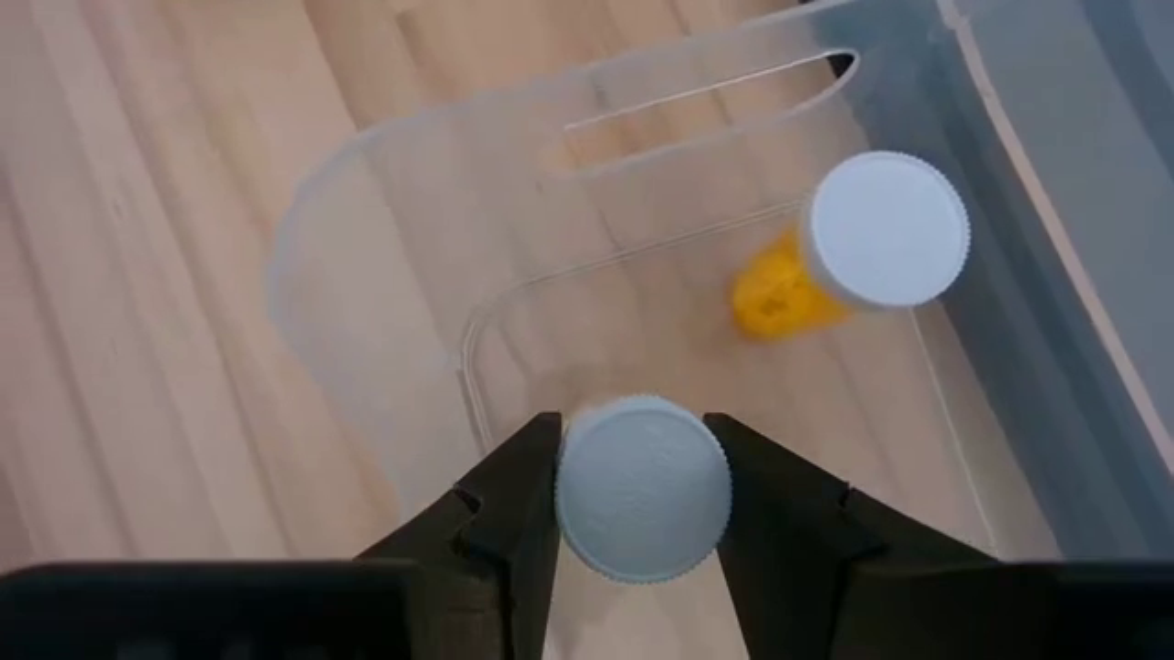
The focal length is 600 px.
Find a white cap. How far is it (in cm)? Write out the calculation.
Position in the image: (886, 226)
Edge pixels: (802, 230), (969, 230)
Apparent span = 969 - 802 = 167 px
Real span ≈ 2.6 cm
Depth = focal length × real span / apparent span = 600 × 2.6 / 167 = 9.3 cm
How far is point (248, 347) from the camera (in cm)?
15.5
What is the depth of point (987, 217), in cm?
15.6
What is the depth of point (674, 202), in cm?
15.9
